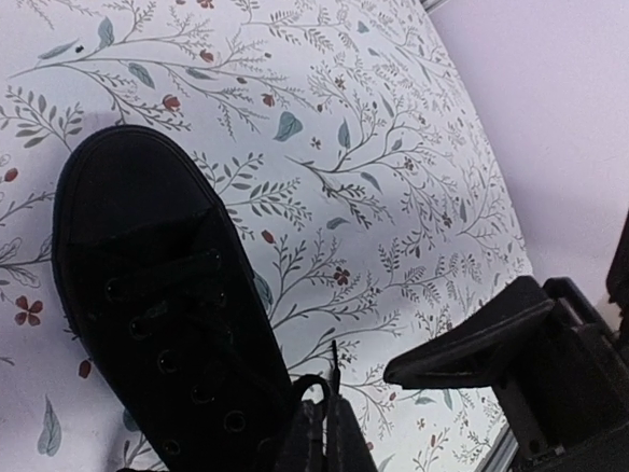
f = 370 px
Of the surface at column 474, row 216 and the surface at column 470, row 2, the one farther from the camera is the surface at column 470, row 2.
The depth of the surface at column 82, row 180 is 120 mm.
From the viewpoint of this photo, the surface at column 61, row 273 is 117 mm away.
